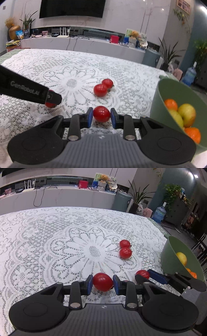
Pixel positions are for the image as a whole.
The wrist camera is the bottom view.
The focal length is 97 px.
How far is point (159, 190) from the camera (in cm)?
171.6
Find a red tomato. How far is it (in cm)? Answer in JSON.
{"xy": [103, 281], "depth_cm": 14.6}
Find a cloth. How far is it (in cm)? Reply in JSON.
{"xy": [110, 255], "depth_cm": 24.7}
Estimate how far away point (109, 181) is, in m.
1.322
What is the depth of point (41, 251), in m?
0.194
